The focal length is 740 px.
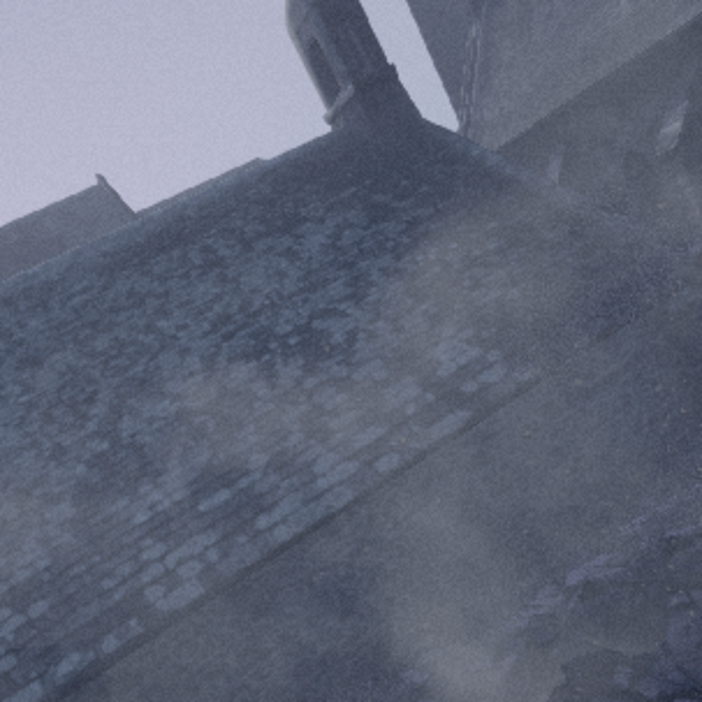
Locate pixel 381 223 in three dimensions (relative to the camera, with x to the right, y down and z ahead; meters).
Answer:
(0.64, -2.58, 16.35)

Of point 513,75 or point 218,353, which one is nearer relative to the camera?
point 218,353

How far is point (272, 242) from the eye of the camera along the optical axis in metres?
16.2

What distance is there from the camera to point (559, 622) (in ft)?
31.5

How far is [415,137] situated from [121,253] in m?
7.47

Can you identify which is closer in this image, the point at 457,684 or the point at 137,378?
the point at 457,684

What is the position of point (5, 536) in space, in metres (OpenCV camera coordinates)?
(-5.36, 2.92, 11.28)

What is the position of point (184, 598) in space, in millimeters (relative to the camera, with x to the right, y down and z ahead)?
(-2390, 3571, 10209)

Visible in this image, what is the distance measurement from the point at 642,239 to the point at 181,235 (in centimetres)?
956

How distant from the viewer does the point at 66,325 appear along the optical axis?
589 inches

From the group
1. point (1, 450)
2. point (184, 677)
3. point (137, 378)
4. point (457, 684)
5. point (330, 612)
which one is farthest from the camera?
point (137, 378)

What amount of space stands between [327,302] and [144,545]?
5.96 metres

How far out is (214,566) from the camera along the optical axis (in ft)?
34.7

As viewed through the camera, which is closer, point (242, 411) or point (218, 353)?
point (242, 411)

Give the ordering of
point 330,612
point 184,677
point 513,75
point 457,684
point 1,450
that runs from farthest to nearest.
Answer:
point 513,75 → point 1,450 → point 330,612 → point 184,677 → point 457,684

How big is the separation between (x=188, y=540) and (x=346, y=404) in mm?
3530

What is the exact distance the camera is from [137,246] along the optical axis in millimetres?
16663

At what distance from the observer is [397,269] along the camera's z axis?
15193mm

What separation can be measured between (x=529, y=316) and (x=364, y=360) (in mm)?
3007

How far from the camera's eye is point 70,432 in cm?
1274

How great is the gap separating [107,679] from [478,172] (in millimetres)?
13012

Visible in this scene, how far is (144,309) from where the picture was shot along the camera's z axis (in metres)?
15.0

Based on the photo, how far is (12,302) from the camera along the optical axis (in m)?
15.7
